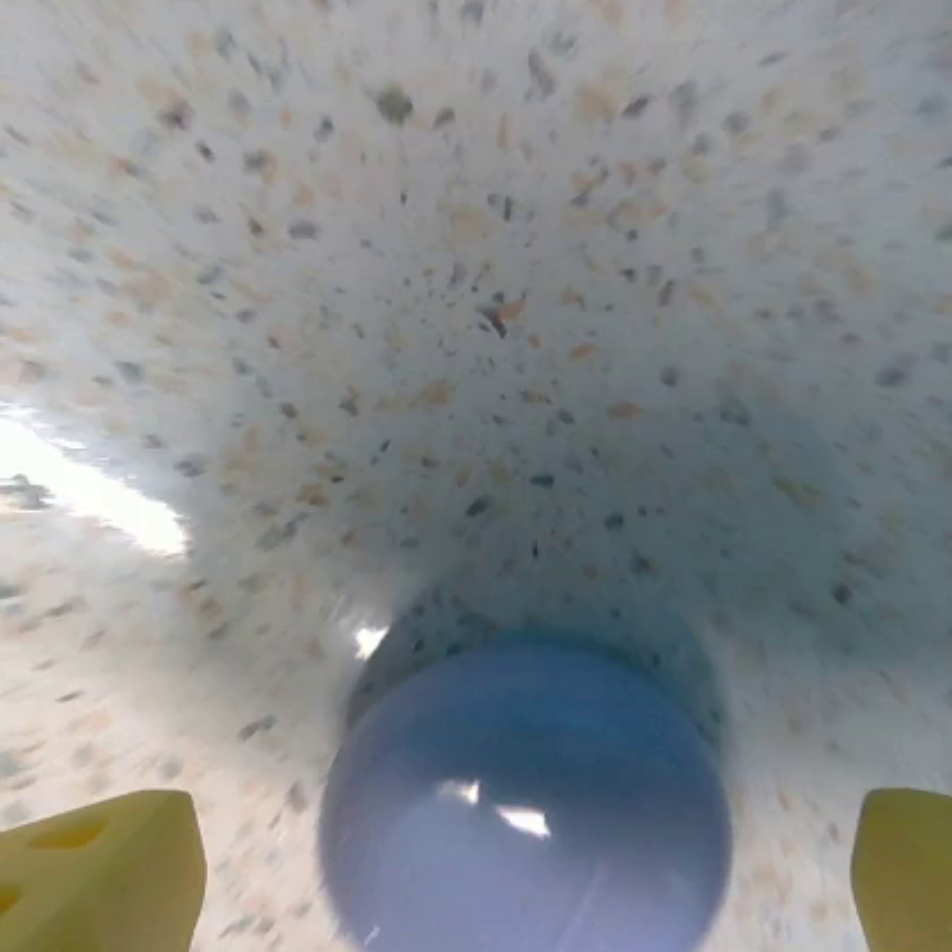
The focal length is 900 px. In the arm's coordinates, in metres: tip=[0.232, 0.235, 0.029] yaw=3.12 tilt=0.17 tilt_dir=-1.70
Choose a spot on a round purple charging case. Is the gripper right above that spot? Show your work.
Round purple charging case: at (527, 830)
Spot straight below the gripper: (526, 824)
Gap right in the image ≈ 0.000 m
Gap up in the image ≈ -0.001 m
Image right, in the arm's axes = (cos(yaw), sin(yaw)) = (cos(3.12), sin(3.12)) = (-1.000, 0.022)
Image up, in the arm's axes = (-sin(yaw), cos(yaw)) = (-0.022, -1.000)
Move = gap right * image right + gap up * image up = 0.000 * (-1.000, 0.022) + (-0.001) * (-0.022, -1.000) = (0.000, 0.001) m
Target = tip + move = (0.232, 0.235) + (0.000, 0.001) = (0.232, 0.236) m
Length of the move = sqrt(0.000^2 + 0.001^2) = 0.001 m
Lined up (within 0.02 m)? 0.001 < 0.02, so yes
